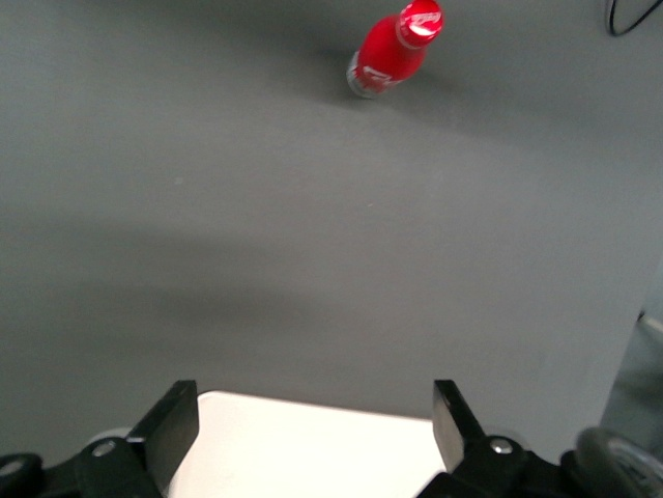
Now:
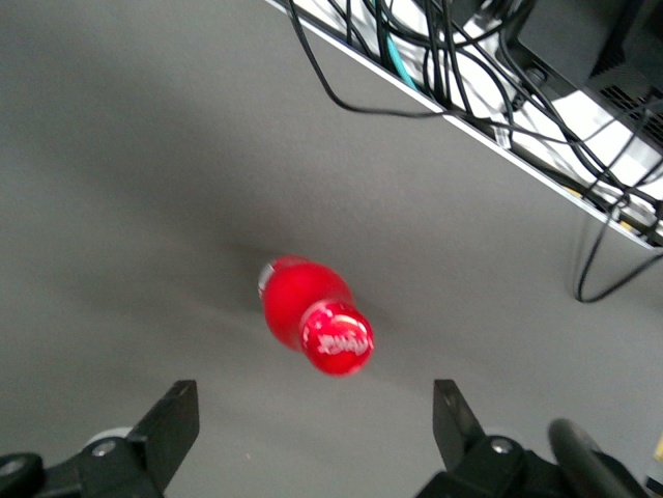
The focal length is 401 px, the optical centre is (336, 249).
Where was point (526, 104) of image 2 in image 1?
out of view
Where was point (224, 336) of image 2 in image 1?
[332, 121]
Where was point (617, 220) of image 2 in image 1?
out of view
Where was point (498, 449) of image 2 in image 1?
on the gripper
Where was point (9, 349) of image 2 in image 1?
[201, 157]
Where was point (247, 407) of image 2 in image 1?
[360, 169]
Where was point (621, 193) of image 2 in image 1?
out of view
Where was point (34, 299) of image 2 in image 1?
[205, 121]
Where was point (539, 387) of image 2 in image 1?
[583, 117]
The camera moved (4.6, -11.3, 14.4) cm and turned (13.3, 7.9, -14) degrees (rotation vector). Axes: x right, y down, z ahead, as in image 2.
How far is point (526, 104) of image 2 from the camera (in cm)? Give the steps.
Match in image 1: out of view, so can't triangulate
Depth ≈ 38.0 cm
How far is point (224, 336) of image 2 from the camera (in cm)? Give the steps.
Match in image 1: (332, 121)
Lens distortion: small
With the camera's turn undone = (332, 121) rotated by (-13.3, -7.9, 14) degrees = (297, 213)
Parallax in y = 213 - 336 = -123 px
Pixels from centre = 213 - 249 = -36 px
Depth = (focal length * move down - pixels from centre * move ahead) / parallax = (401 * (-11.3) - (-36) * 14.4) / (-123) = (-4531.3 - (-518.4)) / (-123) = -4012.9 / (-123) = 32.6 cm
